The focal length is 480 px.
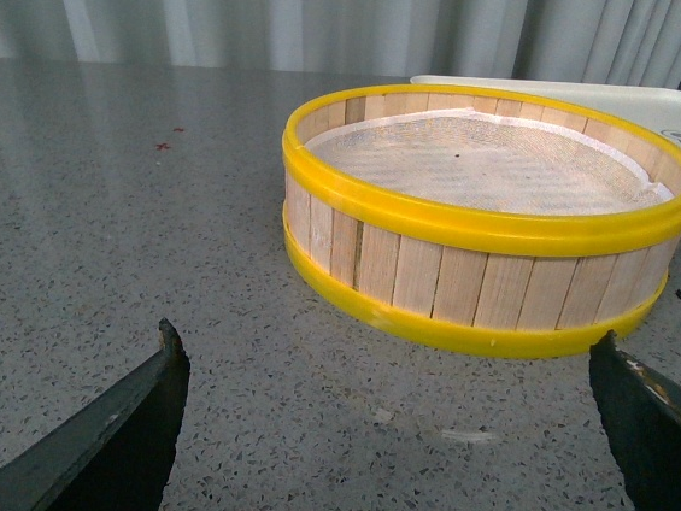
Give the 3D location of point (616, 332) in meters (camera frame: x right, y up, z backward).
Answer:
(0.123, -0.034, -0.213)

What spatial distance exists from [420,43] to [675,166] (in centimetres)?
52.2

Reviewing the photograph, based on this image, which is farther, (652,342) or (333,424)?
(652,342)

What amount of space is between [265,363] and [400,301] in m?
0.062

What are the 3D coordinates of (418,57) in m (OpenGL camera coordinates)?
(0.115, 0.292, -0.706)

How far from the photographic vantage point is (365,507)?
14.6 centimetres

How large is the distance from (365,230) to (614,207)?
169 mm

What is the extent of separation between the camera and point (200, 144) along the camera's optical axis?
42.4 cm

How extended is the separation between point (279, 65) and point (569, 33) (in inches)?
16.38

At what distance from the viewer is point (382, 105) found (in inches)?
13.79

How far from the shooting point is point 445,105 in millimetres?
364

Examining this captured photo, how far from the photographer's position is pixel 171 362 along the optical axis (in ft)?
0.293

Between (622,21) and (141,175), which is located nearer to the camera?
(141,175)

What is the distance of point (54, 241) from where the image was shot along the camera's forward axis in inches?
10.75

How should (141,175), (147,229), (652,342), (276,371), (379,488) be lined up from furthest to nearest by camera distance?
(141,175) > (147,229) > (652,342) > (276,371) > (379,488)

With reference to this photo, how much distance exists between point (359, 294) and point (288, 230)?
0.219ft

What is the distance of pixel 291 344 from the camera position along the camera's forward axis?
0.208 metres

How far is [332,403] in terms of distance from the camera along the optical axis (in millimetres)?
180

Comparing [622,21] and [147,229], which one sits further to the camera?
[622,21]

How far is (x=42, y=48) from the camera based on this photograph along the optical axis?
0.716 metres

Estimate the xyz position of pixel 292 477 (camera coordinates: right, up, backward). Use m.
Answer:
(-0.015, -0.071, -0.153)

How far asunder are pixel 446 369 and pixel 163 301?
135 mm

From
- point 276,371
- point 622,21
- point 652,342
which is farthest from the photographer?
point 622,21
